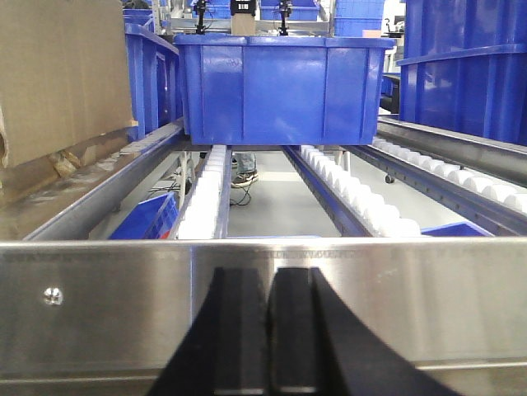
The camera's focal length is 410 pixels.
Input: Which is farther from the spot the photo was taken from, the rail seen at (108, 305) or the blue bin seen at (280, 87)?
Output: the blue bin
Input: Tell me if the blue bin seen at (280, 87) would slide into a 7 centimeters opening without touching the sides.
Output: nope
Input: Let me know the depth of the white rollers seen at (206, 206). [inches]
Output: 13.6 inches
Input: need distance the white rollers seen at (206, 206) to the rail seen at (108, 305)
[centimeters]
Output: 15.1 centimeters
